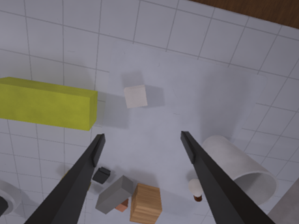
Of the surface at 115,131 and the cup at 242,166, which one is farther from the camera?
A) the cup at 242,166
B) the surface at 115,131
B
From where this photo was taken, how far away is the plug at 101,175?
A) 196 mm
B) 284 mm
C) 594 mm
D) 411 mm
B
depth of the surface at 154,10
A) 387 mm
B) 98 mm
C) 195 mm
C
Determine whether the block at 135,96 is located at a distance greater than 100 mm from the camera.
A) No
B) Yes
B
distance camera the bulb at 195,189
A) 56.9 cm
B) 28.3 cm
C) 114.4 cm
B
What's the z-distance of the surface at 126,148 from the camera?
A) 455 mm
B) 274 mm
B
